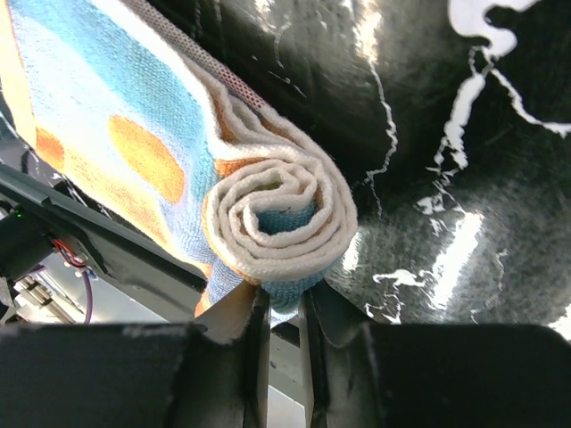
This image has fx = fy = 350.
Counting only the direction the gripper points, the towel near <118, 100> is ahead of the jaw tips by 4 cm.
